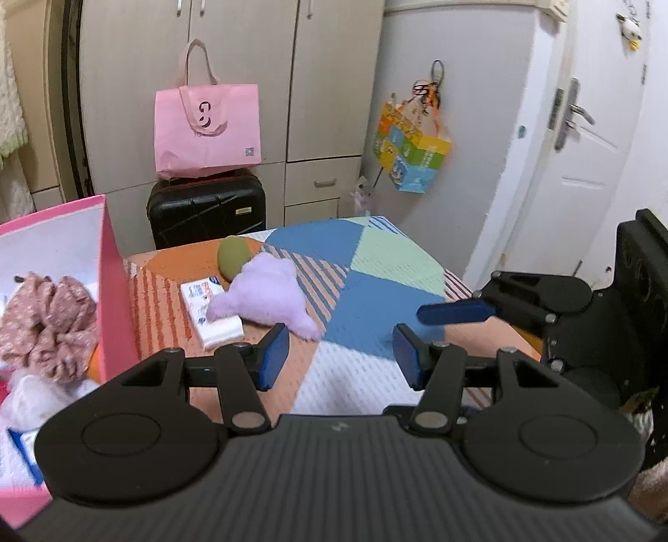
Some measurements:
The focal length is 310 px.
> does the camera sit more than 30 cm from point x=389, y=397
no
> Camera distance of point x=564, y=68?
55 cm
> Is it the case that point x=183, y=257 is closer to the camera than point x=369, y=372?
no
> What's the z-distance of point x=414, y=66 from the camera?
90 cm
> Point x=399, y=156 — depth?
90 cm
> Give the 3D distance separating point x=564, y=68 and point x=330, y=283.
84 cm
> Estimate the camera's range to point x=330, y=283.
36 cm
> Any idea how far point x=389, y=397 is from point x=183, y=257?
29 cm
